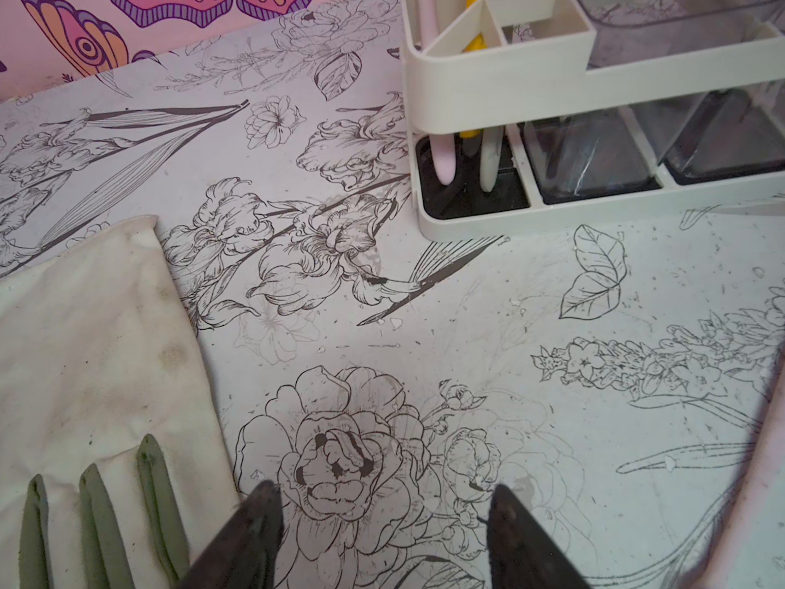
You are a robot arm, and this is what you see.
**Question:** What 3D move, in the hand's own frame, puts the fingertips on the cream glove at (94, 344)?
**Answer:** left 182 mm, down 42 mm, forward 131 mm

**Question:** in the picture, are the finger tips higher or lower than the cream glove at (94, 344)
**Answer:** lower

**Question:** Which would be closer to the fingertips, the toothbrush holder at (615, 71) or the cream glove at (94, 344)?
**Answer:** toothbrush holder

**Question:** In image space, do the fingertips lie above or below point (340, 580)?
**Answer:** above

